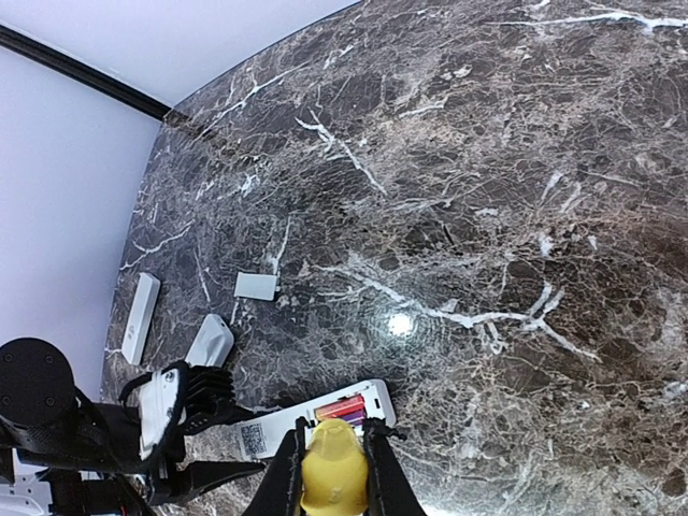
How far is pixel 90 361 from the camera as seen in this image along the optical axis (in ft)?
1.982

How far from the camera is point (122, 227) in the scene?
2.196ft

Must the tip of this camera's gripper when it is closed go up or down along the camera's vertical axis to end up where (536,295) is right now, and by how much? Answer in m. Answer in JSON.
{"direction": "up", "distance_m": 0.030}

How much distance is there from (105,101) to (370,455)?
0.860 m

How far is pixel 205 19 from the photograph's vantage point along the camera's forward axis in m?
0.471

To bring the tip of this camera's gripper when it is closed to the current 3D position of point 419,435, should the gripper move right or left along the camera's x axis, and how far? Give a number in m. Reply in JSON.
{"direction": "right", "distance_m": 0.057}

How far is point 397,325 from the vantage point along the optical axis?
0.835ft

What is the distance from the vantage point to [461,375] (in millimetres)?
217

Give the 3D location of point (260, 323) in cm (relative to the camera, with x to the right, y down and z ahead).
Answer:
(-7.0, 6.1, 34.2)

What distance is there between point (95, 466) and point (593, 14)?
1.693 ft

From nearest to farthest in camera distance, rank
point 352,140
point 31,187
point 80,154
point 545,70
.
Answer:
point 545,70, point 352,140, point 31,187, point 80,154

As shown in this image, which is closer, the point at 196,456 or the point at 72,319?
the point at 196,456

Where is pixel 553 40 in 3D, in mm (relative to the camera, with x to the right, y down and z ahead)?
(175, -174, 222)

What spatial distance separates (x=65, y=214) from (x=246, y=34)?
1.581ft

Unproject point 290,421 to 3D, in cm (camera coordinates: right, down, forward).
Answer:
(-3.4, 12.6, 26.6)

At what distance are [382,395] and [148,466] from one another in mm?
173

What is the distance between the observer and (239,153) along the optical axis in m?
0.448

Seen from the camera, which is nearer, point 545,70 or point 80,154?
point 545,70

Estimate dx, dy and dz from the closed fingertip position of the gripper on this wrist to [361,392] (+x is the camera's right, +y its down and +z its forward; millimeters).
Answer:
(18, 39, 146)

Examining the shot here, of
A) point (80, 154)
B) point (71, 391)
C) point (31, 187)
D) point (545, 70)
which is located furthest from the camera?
point (80, 154)

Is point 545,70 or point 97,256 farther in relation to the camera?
point 97,256

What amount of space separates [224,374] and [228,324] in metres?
0.161

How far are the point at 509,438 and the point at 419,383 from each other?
0.071 meters

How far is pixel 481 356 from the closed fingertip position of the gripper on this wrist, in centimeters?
15.0

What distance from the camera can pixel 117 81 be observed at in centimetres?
64.0

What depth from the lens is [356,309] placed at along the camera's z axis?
0.280 m

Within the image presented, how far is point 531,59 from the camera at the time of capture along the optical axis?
0.232m
